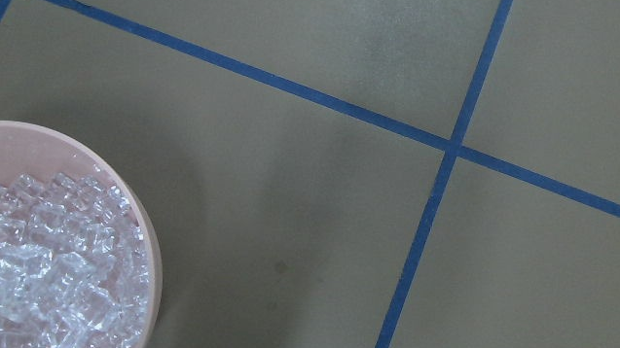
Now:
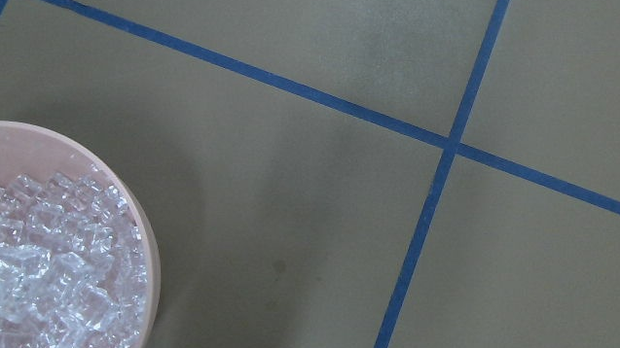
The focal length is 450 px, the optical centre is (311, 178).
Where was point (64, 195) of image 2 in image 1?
[66, 195]
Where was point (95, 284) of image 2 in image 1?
[97, 284]
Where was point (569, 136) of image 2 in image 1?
[571, 139]
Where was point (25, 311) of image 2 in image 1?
[27, 311]
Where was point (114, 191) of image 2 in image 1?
[116, 191]
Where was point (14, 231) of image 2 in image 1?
[16, 231]
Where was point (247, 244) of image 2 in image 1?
[249, 245]
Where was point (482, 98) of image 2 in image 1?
[484, 101]
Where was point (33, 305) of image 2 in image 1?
[35, 305]
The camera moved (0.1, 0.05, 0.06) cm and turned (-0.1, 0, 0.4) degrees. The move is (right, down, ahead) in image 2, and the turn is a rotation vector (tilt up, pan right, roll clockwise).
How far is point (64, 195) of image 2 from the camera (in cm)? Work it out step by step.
Same point in image 1: (66, 195)
Lens distortion: small
Without the rotation = (66, 195) rotated by (0.1, 0, -0.4) degrees = (66, 196)
Shift in x = 66 - 64 = 2 px, too small to triangulate
Depth ≈ 32.7 cm
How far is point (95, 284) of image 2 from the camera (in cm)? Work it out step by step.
Same point in image 1: (97, 284)
Lens distortion: small
Without the rotation = (97, 284) rotated by (0.1, 0, -0.4) degrees = (98, 285)
Shift in x = 98 - 95 = 3 px, too small to triangulate
Depth ≈ 31.4 cm
